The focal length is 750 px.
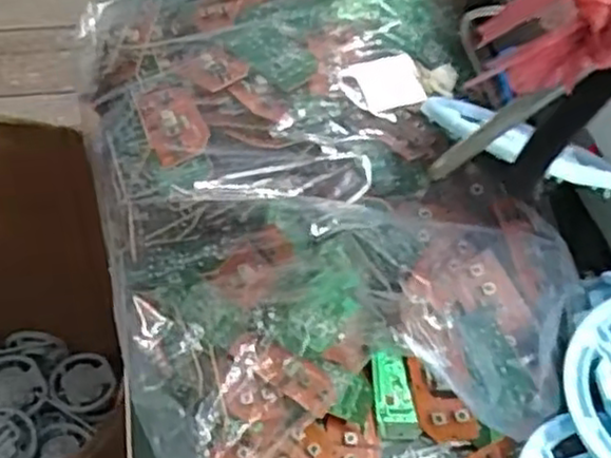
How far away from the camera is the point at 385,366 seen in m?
0.426

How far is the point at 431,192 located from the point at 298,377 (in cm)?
12.8

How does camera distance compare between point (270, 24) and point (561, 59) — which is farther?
point (270, 24)

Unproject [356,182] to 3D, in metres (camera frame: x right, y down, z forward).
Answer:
(0.025, -0.023, 0.389)

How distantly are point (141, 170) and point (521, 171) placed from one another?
0.184 meters

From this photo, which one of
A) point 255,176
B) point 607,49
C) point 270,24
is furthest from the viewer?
point 270,24

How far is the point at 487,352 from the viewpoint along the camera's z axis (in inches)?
16.44

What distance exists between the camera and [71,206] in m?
0.865

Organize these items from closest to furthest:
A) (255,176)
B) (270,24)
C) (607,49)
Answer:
(607,49)
(255,176)
(270,24)

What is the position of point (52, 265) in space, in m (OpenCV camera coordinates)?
(-0.334, 0.047, 0.953)

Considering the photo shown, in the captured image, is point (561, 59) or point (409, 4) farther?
point (409, 4)

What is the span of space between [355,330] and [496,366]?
77 millimetres

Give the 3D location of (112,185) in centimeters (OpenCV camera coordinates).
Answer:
(-10.2, -2.3, 38.8)

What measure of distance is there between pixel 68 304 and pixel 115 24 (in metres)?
0.623

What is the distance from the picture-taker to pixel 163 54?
45.9cm

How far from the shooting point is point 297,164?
385 millimetres

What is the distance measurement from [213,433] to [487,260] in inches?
7.20

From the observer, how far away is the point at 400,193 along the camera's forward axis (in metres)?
0.420

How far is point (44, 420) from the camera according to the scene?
106.3 cm

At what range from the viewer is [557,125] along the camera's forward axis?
0.945 feet

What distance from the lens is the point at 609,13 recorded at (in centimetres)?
23.4

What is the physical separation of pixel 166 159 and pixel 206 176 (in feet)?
0.103
